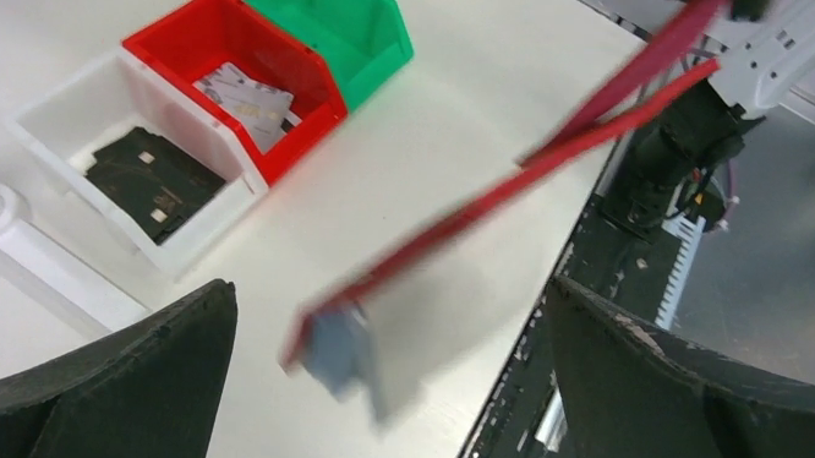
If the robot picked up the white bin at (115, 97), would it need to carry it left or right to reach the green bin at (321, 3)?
Right.
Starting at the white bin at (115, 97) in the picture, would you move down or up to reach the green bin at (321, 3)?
Up.
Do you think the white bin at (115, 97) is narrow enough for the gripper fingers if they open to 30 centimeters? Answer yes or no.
Yes.
